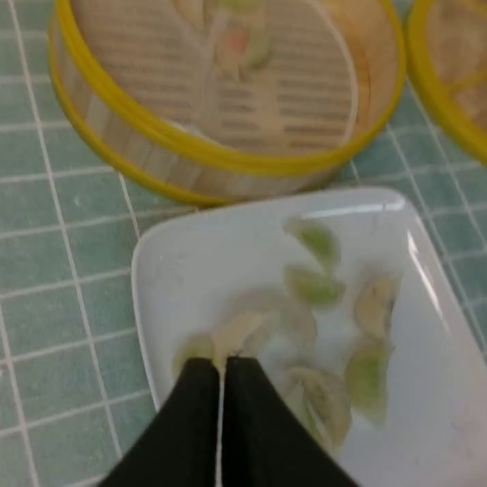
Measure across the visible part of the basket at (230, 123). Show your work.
True span ≈ 25.9 cm
Edge pixels: (58, 100), (397, 100)
Span in pixels = 397 - 58 = 339 px
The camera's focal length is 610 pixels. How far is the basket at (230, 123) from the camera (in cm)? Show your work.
Depth = focal length × true span / span in pixels = 610 × 25.9 / 339 = 46.6 cm
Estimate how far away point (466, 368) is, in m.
0.445
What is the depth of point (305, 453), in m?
0.081
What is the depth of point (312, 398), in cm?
39.5
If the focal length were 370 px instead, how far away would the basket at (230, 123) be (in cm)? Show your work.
Depth = focal length × true span / span in pixels = 370 × 25.9 / 339 = 28.3 cm
